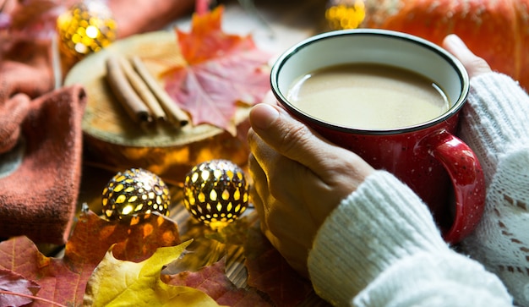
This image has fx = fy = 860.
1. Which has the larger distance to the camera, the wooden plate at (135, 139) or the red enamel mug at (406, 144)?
the wooden plate
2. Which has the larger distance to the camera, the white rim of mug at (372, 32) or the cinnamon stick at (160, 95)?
the cinnamon stick
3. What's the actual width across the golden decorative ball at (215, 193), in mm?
37 mm
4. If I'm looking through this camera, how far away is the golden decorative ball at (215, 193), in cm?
45.4 cm
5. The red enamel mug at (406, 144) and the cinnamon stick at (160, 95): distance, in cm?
19.6 cm
